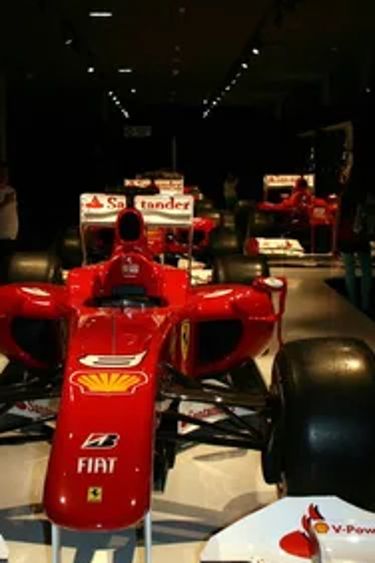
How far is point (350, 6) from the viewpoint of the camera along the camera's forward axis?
1677cm

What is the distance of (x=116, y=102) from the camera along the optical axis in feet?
135

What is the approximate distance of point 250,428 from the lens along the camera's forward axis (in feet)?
15.8

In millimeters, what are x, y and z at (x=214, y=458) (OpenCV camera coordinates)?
(135, 888, 5960)

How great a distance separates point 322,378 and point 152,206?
4.86 metres

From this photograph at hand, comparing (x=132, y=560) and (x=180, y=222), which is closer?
(x=132, y=560)

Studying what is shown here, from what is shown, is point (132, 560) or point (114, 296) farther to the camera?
point (114, 296)

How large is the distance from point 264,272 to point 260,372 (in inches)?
29.9

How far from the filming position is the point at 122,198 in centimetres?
934

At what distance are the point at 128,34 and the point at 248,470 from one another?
52.1 feet

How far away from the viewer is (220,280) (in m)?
8.65

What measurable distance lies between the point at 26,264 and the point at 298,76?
71.9ft

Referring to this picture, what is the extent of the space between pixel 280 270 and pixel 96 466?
11.7 meters

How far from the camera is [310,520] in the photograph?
3749 millimetres

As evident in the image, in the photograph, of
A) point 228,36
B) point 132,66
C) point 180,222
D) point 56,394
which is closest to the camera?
point 56,394

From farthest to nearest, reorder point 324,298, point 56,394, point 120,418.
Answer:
point 324,298 > point 56,394 > point 120,418

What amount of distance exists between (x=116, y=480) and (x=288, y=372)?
1.05 metres

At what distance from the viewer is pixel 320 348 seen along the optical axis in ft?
14.8

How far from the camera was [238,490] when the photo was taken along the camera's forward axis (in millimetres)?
5388

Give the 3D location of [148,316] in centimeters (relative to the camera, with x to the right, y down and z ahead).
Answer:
(-17, 15, 513)

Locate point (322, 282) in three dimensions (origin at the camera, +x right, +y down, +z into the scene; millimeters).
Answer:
(1580, 13, 13991)

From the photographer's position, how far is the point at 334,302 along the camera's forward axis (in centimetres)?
1201
